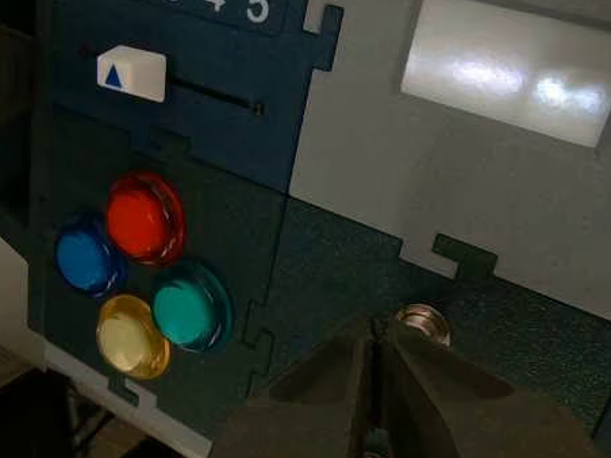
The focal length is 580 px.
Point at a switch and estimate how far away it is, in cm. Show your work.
Location: (131, 68)
Edges: (97, 64), (165, 79)
Size in pixels = sqrt((165 - 97)**2 + (79 - 64)**2) = 70 px
Physical size ~ 2.0 cm
Depth = focal length * physical size / size in pixels = 580 * 2.0 / 70 = 16.6 cm
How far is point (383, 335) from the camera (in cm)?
12.5
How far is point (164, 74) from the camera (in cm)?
18.0
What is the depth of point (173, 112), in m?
0.19
